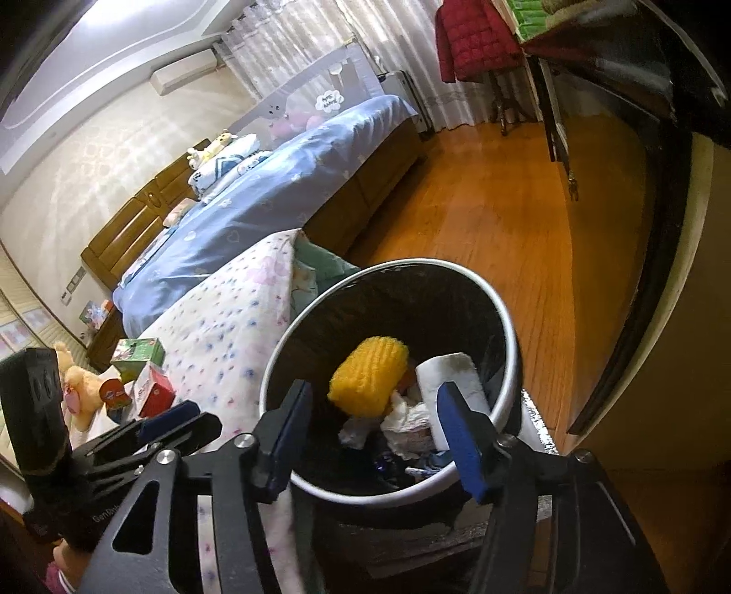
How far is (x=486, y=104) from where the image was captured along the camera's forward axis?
163.8 cm

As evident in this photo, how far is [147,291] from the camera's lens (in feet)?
1.92

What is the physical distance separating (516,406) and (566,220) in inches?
38.22

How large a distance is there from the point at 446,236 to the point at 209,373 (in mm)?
961

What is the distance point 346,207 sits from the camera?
42.33 inches

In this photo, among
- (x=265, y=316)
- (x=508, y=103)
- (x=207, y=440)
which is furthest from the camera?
(x=508, y=103)

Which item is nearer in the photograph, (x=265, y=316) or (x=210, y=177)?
(x=265, y=316)

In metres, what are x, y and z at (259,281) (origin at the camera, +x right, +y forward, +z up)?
(-0.131, 0.318, 0.039)

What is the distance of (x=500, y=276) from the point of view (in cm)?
78.0

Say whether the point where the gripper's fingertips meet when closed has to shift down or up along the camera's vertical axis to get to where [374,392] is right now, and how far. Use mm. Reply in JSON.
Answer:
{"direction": "down", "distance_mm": 28}

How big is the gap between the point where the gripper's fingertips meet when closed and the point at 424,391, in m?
0.11

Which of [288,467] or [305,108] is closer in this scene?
[288,467]

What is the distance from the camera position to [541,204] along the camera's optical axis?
2.944 feet

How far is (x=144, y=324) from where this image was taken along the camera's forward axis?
54.5 cm

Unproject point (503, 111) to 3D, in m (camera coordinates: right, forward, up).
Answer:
(0.963, 1.471, 1.455)

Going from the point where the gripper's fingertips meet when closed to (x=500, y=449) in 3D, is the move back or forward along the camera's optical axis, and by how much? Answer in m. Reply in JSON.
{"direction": "back", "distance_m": 0.060}

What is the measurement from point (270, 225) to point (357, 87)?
134.4cm

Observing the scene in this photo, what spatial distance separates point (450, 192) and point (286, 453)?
135.6 cm

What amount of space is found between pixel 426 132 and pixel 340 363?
228.0cm

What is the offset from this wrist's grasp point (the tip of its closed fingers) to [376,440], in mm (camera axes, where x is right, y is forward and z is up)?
(6, 142, -94)

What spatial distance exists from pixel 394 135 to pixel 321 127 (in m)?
0.46

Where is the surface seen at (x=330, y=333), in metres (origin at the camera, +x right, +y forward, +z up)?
(-0.039, 0.276, -0.019)

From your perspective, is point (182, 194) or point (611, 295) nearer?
point (611, 295)

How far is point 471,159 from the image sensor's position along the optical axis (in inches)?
54.33

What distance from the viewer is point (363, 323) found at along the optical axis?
281mm

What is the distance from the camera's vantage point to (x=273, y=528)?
14.0 centimetres

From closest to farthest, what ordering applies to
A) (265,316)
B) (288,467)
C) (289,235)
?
(288,467) → (265,316) → (289,235)
